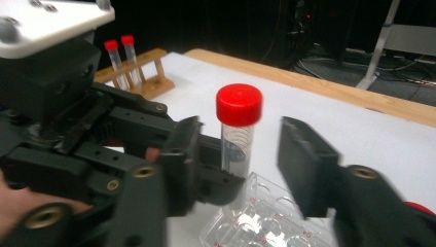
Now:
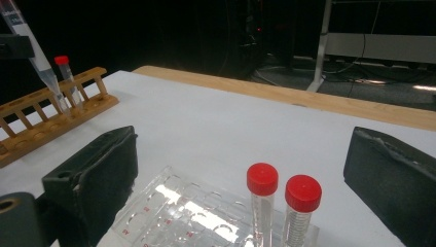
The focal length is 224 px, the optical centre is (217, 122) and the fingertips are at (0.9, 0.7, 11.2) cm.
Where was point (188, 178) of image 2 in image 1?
[277, 190]
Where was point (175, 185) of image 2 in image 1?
[263, 196]
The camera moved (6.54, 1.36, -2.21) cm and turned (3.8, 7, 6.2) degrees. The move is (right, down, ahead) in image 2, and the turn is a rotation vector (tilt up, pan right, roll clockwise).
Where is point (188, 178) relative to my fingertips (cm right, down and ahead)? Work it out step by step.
In image 1: (277, 190)
Lens distortion: small
Corrected for the turn = (277, 190) rotated by (-3.8, -7, -6.2) degrees = (257, 199)
Disparity in x = 257 - 188 = 69 px
Pixels from centre = 257 - 217 = 40 px
Depth = (focal length * move right - pixels from centre * move ahead) / disparity = (224 * 6.54 - 40 * (-2.21)) / 69 = (1464.96 - (-88.4)) / 69 = 1553.36 / 69 = 22.5 cm
Right of the camera = (x - centre x) * depth / focal length = (188 - 217) * 22.5 / 224 = -2.9 cm
Down from the camera = (y - centre y) * depth / focal length = (178 - 122) * 22.5 / 224 = 5.6 cm
Offset = (right, down, depth) - fingertips = (-2.9, 5.6, 22.5) - (0.9, 0.7, 11.2) = (-3.8, 4.9, 11.3) cm
Between the fingers? no
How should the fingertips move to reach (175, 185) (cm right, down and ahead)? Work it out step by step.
In image 1: (263, 196)
Lens distortion: small
Corrected for the turn = (263, 196) rotated by (-3.8, -7, -6.2) degrees = (244, 207)
Disparity in x = 244 - 175 = 69 px
Pixels from centre = 244 - 217 = 27 px
Depth = (focal length * move right - pixels from centre * move ahead) / disparity = (224 * 6.54 - 27 * (-2.21)) / 69 = (1464.96 - (-59.67)) / 69 = 1524.63 / 69 = 22.1 cm
Right of the camera = (x - centre x) * depth / focal length = (175 - 217) * 22.1 / 224 = -4.1 cm
Down from the camera = (y - centre y) * depth / focal length = (185 - 122) * 22.1 / 224 = 6.2 cm
Offset = (right, down, depth) - fingertips = (-4.1, 6.2, 22.1) - (0.9, 0.7, 11.2) = (-5.0, 5.5, 10.9) cm
Between the fingers? no
